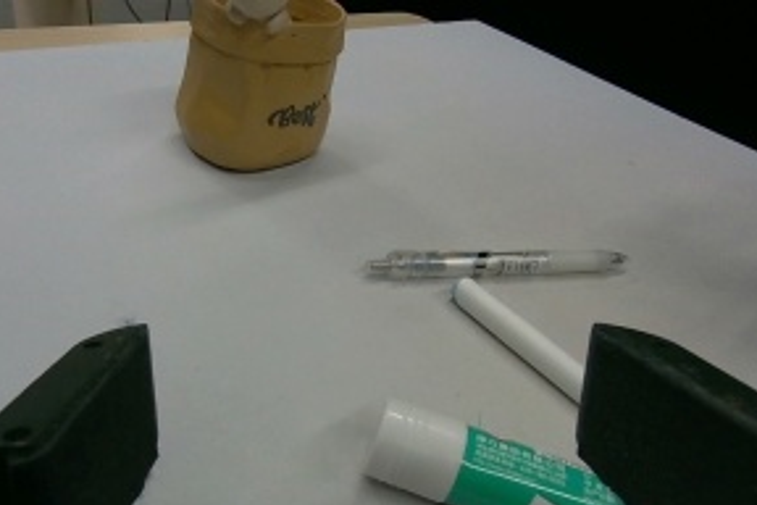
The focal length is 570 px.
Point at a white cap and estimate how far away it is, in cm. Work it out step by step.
Location: (419, 448)
Edges: (376, 436), (457, 465)
Apparent size = sqrt((457 - 376)^2 + (465 - 436)^2) = 86 px
Actual size ≈ 2.5 cm
Distance from the camera = focal length * actual size / apparent size = 570 * 2.5 / 86 = 16.6 cm
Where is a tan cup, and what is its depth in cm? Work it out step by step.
Location: (256, 85)
Edges: (188, 68), (330, 94)
Apparent size = sqrt((330 - 188)^2 + (94 - 68)^2) = 144 px
Actual size ≈ 7.5 cm
Distance from the camera = focal length * actual size / apparent size = 570 * 7.5 / 144 = 29.7 cm
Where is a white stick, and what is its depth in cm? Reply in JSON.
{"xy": [495, 316], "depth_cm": 24.1}
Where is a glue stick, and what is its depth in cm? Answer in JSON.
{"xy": [477, 472], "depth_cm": 16.7}
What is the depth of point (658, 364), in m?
0.080
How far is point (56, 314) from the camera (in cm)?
21.1
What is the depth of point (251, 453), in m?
0.183
